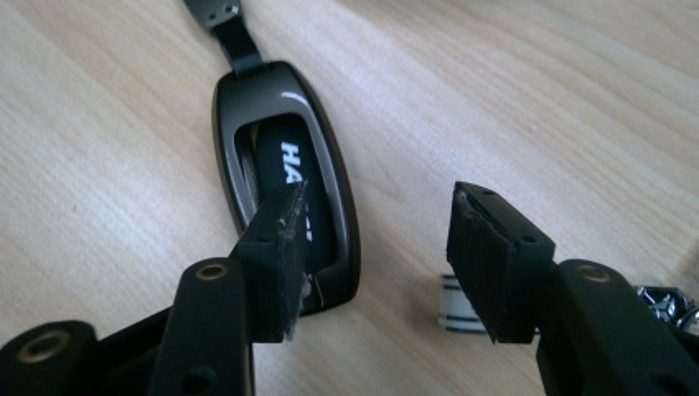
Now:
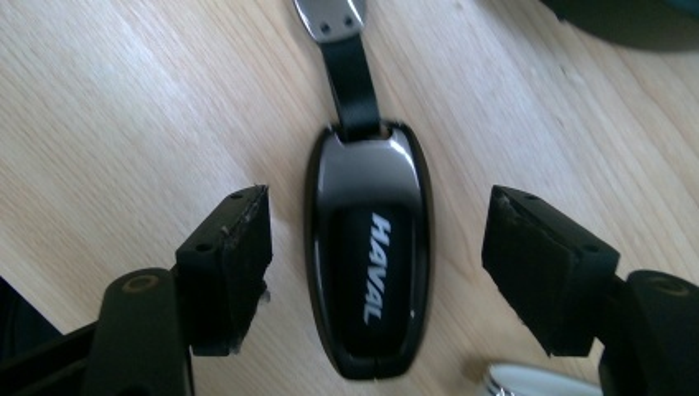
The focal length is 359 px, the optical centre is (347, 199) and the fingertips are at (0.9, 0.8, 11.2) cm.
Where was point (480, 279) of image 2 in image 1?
[408, 197]
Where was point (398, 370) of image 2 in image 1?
[344, 297]
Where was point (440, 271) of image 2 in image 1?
[358, 190]
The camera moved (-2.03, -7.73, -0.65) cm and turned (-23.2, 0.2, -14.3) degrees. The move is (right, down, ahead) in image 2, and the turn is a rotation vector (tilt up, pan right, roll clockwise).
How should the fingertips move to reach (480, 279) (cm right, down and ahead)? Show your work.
Match in image 1: (408, 197)
Lens distortion: small
With the camera's turn undone = (408, 197) rotated by (23.2, -0.2, 14.3) degrees = (429, 62)
Disparity in y = 62 - 279 = -217 px
Pixels from centre = 62 - 199 = -137 px
Depth = (focal length * move down - pixels from centre * move ahead) / disparity = (359 * (-7.73) - (-137) * (-0.65)) / (-217) = (-2775.07 - 89.05) / (-217) = -2864.12 / (-217) = 13.2 cm
Right of the camera = (x - centre x) * depth / focal length = (480 - 347) * 13.2 / 359 = 4.9 cm
Down from the camera = (y - centre y) * depth / focal length = (279 - 199) * 13.2 / 359 = 2.9 cm
From the fingertips = (right, down, depth) - fingertips = (4.9, 2.9, 13.2) - (0.9, 0.8, 11.2) = (4.0, 2.1, 2.0) cm
Between the fingers? no
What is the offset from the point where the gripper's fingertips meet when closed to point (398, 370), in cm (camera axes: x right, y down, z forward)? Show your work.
Match in image 1: (344, 297)
Lens distortion: small
With the camera's turn undone = (344, 297) rotated by (23.2, -0.2, 14.3) degrees = (337, 147)
Disparity in y = 147 - 370 = -223 px
Pixels from centre = 147 - 199 = -52 px
Depth = (focal length * move down - pixels from centre * move ahead) / disparity = (359 * (-7.73) - (-52) * (-0.65)) / (-223) = (-2775.07 - 33.8) / (-223) = -2808.87 / (-223) = 12.6 cm
Right of the camera = (x - centre x) * depth / focal length = (398 - 347) * 12.6 / 359 = 1.8 cm
Down from the camera = (y - centre y) * depth / focal length = (370 - 199) * 12.6 / 359 = 6.0 cm
From the fingertips = (right, down, depth) - fingertips = (1.8, 6.0, 12.6) - (0.9, 0.8, 11.2) = (0.9, 5.2, 1.4) cm
Between the fingers? no
